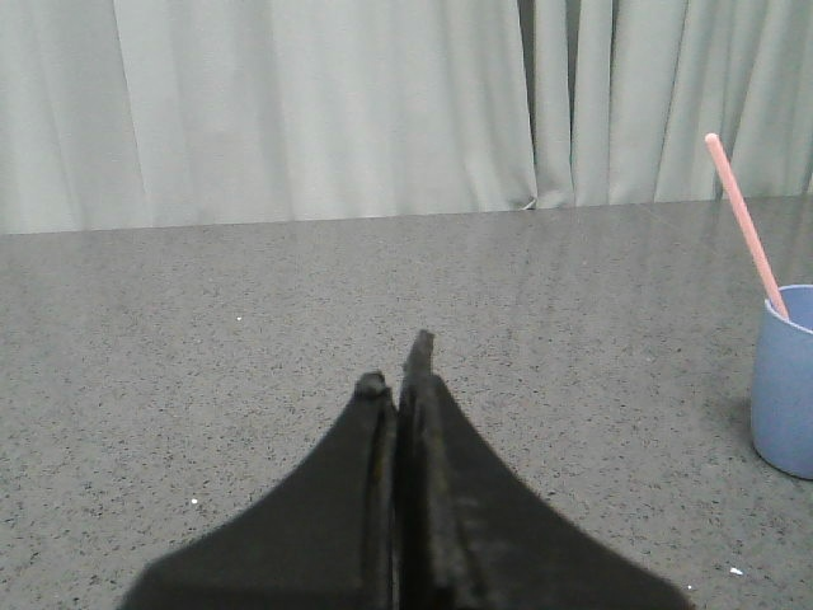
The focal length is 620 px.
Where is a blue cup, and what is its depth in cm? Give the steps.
Pixel: (783, 367)
Opposite edges: (781, 287), (781, 469)
Size in pixels = 469 - 287 = 182 px
True size: about 11.4 cm
Distance from the camera = focal length * true size / size in pixels = 620 * 11.4 / 182 = 38.8 cm
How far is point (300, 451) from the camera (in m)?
0.420
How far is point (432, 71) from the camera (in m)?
0.791
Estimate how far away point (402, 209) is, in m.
0.867
